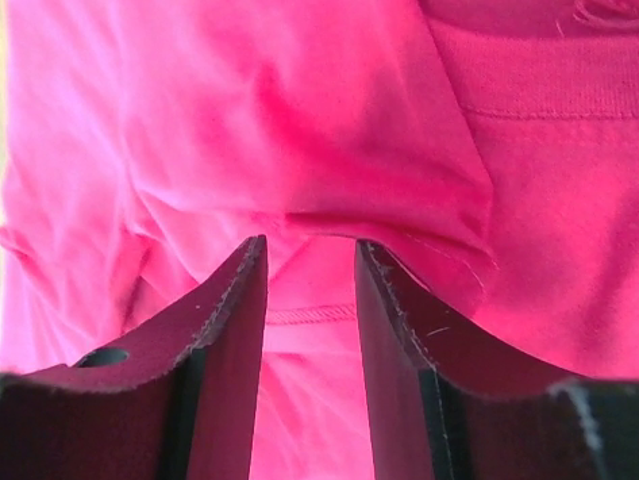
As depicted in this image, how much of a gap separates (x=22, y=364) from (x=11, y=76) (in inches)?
12.51

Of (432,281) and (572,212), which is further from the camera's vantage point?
(432,281)

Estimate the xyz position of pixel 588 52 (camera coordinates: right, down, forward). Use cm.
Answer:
(6.3, -4.5, 12.2)

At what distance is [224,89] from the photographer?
0.632 ft

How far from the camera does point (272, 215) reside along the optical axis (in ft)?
0.647

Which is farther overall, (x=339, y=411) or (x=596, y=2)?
(x=339, y=411)

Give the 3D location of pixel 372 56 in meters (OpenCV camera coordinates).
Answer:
(0.016, -0.056, 0.157)

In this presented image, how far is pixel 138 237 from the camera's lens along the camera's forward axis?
0.921 feet

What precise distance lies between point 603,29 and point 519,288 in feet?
0.240

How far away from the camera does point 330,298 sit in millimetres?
200

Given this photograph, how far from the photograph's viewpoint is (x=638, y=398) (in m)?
0.031

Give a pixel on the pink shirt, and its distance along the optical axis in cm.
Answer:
(276, 79), 17.9 cm

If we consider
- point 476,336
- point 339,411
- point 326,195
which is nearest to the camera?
point 476,336

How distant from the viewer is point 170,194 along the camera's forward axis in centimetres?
22.2

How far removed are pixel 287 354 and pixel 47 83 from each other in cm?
18.7

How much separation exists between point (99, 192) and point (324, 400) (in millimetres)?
172

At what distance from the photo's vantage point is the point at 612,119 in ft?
0.410

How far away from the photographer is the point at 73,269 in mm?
344
